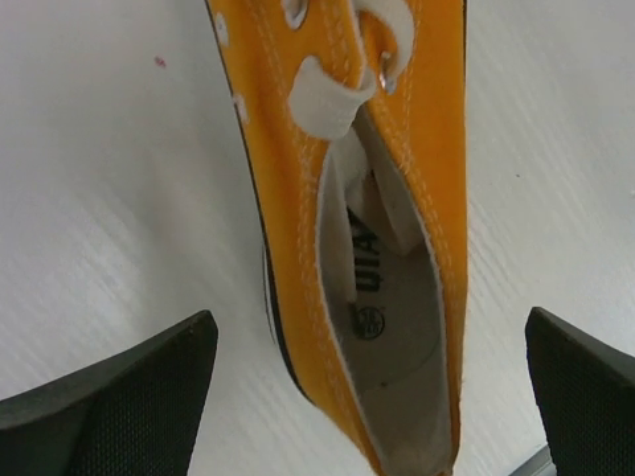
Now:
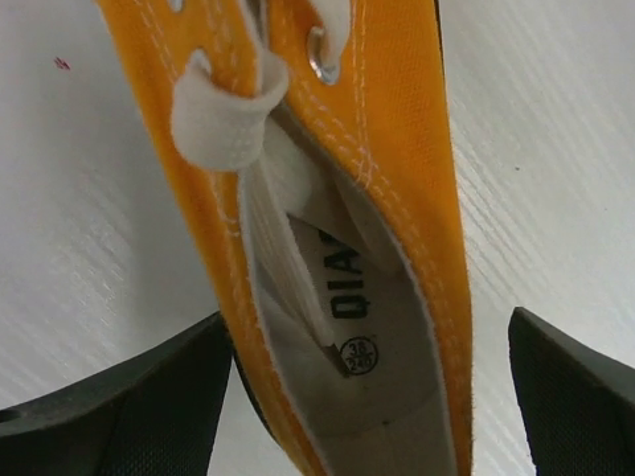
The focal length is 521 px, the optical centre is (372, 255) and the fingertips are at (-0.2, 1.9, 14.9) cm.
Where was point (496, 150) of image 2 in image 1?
[501, 159]
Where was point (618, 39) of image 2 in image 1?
[602, 75]
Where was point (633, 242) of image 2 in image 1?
[609, 246]
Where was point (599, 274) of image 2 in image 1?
[581, 270]
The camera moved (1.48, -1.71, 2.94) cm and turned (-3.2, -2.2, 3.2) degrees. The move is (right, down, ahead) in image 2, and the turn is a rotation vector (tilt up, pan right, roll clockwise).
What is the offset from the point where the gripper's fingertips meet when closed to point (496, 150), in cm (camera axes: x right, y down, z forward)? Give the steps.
Same point in image 1: (501, 159)
Lens distortion: small
With the camera's turn undone = (501, 159) rotated by (3.2, 2.2, -3.2) degrees = (518, 120)
Shift in y = 120 - 150 = -30 px
Pixels from centre = 120 - 255 = -135 px
Depth = (focal length · move down - pixels from centre · move ahead) / shift = (521 · (-1.71) - (-135) · 2.94) / (-30) = (-890.91 - (-396.9)) / (-30) = -494.01 / (-30) = 16.5 cm
Right of the camera = (x - centre x) · depth / focal length = (496 - 372) · 16.5 / 521 = 3.9 cm
Down from the camera = (y - centre y) · depth / focal length = (150 - 255) · 16.5 / 521 = -3.3 cm
Offset = (right, down, depth) - fingertips = (3.9, -3.3, 16.5) - (-0.2, 1.9, 14.9) = (4.1, -5.2, 1.6) cm
Would the fingertips close on that exact spot? no
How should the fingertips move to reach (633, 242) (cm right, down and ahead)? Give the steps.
Same point in image 1: (609, 246)
Lens distortion: small
With the camera's turn undone = (609, 246) rotated by (3.2, 2.2, -3.2) degrees = (633, 202)
Shift in y = 202 - 242 = -40 px
Pixels from centre = 202 - 255 = -53 px
Depth = (focal length · move down - pixels from centre · move ahead) / shift = (521 · (-1.71) - (-53) · 2.94) / (-40) = (-890.91 - (-155.82)) / (-40) = -735.09 / (-40) = 18.4 cm
Right of the camera = (x - centre x) · depth / focal length = (633 - 372) · 18.4 / 521 = 9.2 cm
Down from the camera = (y - centre y) · depth / focal length = (242 - 255) · 18.4 / 521 = -0.5 cm
Offset = (right, down, depth) - fingertips = (9.2, -0.5, 18.4) - (-0.2, 1.9, 14.9) = (9.4, -2.4, 3.5) cm
Would the fingertips close on that exact spot? no
